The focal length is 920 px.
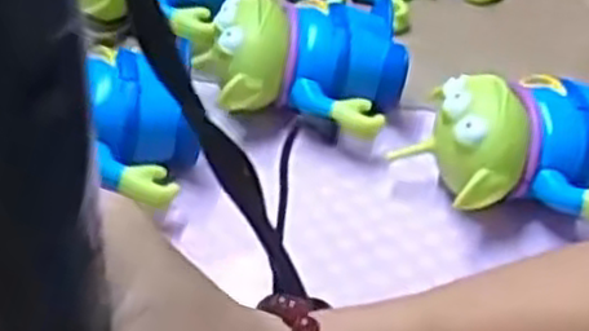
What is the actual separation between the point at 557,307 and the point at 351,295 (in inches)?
10.23

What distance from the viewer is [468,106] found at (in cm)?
55.9

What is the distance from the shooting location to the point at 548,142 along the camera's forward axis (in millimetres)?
565

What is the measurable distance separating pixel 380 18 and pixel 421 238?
17.8cm

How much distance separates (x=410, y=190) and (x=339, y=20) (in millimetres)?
132

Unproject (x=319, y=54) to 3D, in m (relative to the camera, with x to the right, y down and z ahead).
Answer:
(0.017, -0.076, 0.633)

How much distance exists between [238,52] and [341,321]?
1.210ft

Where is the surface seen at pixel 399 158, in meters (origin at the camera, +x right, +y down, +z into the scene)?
(0.069, -0.005, 0.597)

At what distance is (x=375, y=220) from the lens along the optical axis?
0.581 meters

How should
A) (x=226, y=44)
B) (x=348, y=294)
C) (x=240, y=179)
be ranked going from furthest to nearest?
(x=226, y=44) > (x=348, y=294) > (x=240, y=179)

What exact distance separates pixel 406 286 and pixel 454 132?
97 mm

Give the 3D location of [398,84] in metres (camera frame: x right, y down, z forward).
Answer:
(0.072, -0.055, 0.631)

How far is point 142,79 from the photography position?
58.4cm

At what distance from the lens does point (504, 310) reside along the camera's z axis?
0.918 feet

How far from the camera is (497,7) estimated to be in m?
0.764

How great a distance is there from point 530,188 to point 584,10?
252 mm

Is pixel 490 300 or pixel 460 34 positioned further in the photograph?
pixel 460 34

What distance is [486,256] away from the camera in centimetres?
56.2

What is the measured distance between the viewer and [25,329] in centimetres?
19.2

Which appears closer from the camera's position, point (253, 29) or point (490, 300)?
point (490, 300)

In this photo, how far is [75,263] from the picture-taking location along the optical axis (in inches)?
7.74

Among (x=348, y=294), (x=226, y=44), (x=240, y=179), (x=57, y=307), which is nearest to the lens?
(x=57, y=307)

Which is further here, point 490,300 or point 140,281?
point 490,300
